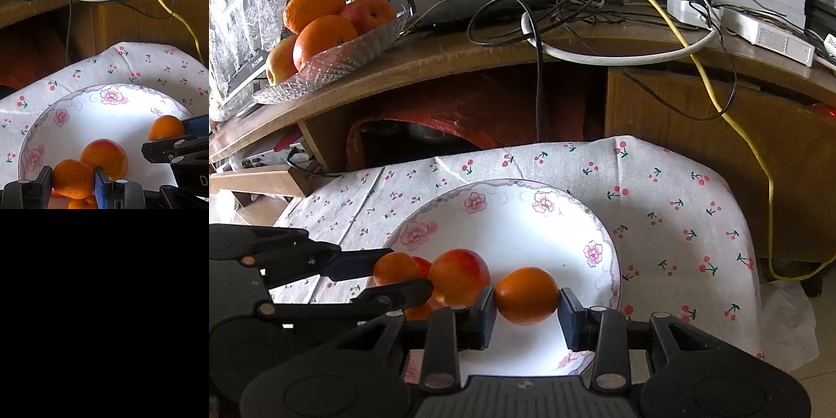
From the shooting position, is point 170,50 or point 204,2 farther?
point 204,2

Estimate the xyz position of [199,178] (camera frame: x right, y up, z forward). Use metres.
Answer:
(0.048, -0.035, 0.095)

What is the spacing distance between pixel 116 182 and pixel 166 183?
0.102 metres

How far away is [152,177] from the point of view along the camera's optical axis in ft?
0.633

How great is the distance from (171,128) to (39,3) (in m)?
0.189

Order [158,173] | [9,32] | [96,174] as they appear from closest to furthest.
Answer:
[96,174] → [158,173] → [9,32]

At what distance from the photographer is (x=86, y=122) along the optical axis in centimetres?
23.3

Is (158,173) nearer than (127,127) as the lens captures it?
Yes

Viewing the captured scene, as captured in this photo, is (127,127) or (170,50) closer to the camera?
(127,127)

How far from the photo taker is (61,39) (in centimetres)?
43.9

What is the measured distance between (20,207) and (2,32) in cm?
33.2

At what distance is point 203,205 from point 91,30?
307 millimetres

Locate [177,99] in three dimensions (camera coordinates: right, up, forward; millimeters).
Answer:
(96, 8, 269)

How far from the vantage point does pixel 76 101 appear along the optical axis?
0.767 ft

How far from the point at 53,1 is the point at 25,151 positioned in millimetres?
168

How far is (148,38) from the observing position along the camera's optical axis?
335 mm

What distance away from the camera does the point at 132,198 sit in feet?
0.279

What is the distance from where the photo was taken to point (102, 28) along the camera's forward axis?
297 mm

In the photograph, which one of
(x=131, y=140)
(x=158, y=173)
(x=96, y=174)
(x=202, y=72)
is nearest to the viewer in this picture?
(x=96, y=174)

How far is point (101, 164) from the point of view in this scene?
0.167 meters

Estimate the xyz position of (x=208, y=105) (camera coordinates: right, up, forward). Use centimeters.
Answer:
(14.0, 0.1, 26.3)

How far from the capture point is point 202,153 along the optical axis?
0.102m

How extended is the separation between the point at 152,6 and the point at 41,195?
304mm
